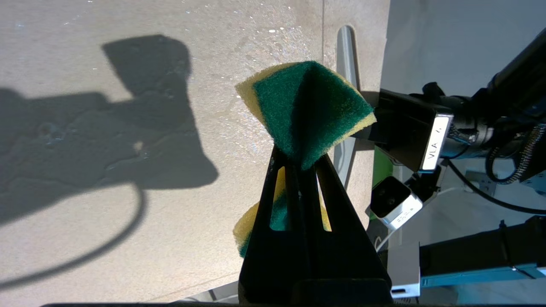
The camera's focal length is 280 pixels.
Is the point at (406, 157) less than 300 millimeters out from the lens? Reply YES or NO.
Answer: YES
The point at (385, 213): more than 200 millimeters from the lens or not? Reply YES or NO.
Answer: YES
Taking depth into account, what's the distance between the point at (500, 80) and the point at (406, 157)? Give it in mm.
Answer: 110 millimeters
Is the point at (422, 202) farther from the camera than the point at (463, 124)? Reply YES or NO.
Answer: YES
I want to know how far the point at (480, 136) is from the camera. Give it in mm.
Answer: 241 millimeters
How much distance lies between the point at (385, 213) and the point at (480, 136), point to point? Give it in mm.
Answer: 107 millimeters
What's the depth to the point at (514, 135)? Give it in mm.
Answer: 244 millimeters
